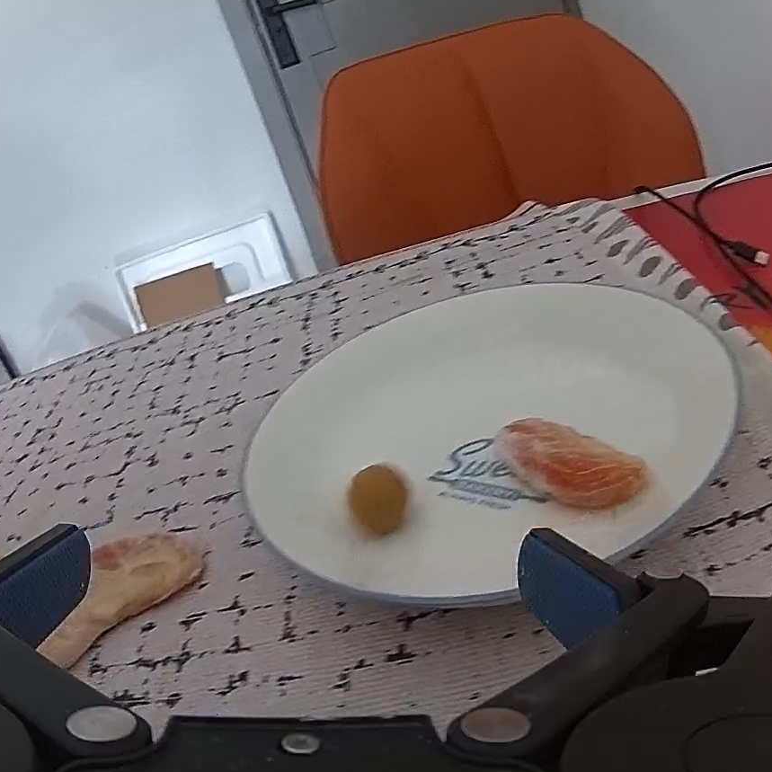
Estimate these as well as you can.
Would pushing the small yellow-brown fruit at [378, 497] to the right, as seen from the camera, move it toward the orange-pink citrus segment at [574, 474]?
yes
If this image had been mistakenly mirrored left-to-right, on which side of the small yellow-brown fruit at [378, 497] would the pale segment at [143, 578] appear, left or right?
right
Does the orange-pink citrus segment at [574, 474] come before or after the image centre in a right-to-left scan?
before
